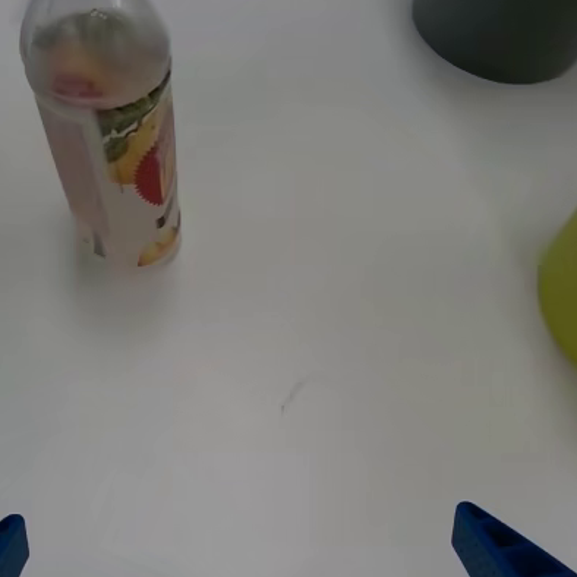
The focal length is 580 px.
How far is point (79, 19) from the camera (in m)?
0.229
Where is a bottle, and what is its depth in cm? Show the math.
Pixel: (106, 94)
Opposite edges: (28, 82), (170, 74)
Span in pixels = sqrt((170 - 28)^2 + (82 - 74)^2) = 142 px
Real span ≈ 6.3 cm
Distance = focal length * real span / span in pixels = 580 * 6.3 / 142 = 25.7 cm
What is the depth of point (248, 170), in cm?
42.1
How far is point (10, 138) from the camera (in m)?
0.416
